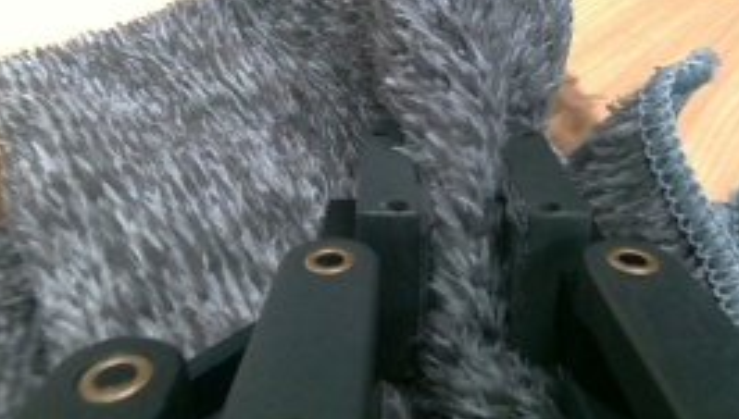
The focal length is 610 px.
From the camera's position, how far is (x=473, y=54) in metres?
0.101

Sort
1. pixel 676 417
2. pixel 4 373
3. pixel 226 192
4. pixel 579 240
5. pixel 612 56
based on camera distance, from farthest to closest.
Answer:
pixel 612 56, pixel 226 192, pixel 4 373, pixel 579 240, pixel 676 417

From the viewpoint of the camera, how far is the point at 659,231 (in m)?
0.110

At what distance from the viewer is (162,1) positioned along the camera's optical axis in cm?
25.8

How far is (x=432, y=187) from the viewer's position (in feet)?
0.315

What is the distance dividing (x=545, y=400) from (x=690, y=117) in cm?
24.4

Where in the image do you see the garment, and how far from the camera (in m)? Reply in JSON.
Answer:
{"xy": [240, 156], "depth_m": 0.149}

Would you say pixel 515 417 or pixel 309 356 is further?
pixel 515 417

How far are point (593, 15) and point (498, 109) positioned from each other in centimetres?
23.7

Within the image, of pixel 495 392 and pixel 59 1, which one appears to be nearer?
pixel 495 392

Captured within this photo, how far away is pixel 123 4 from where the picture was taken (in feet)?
0.836

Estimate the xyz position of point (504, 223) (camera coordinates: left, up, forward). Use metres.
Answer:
(-0.021, -0.002, 0.092)

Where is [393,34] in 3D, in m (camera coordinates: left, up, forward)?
(-0.004, 0.030, 0.102)

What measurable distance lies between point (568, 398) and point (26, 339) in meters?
0.098

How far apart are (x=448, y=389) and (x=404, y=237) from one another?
0.024 metres

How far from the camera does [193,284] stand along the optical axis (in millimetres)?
119

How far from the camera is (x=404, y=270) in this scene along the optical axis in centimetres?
8.7

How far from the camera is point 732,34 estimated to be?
1.029 ft
